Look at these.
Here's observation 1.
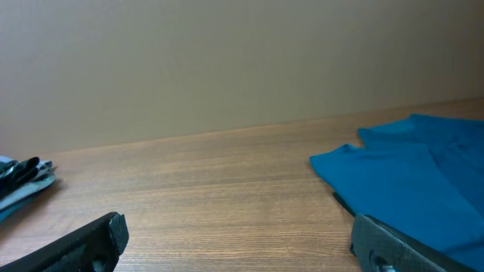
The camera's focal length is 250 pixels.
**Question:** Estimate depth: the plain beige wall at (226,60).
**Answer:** Approx. 0.566 meters.

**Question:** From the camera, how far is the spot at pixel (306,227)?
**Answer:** Approx. 0.319 meters.

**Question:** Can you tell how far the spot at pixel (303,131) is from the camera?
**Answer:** Approx. 0.555 meters.

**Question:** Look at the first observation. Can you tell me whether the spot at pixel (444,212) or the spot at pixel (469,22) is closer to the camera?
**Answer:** The spot at pixel (444,212).

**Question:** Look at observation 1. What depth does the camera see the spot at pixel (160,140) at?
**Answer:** Approx. 0.669 meters.

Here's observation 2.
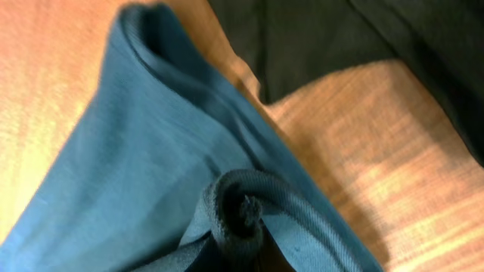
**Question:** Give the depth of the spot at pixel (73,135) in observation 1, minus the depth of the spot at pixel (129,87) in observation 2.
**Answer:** 0.554 meters.

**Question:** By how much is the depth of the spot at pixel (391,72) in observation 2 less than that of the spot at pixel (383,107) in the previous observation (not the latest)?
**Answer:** 0.484 meters.

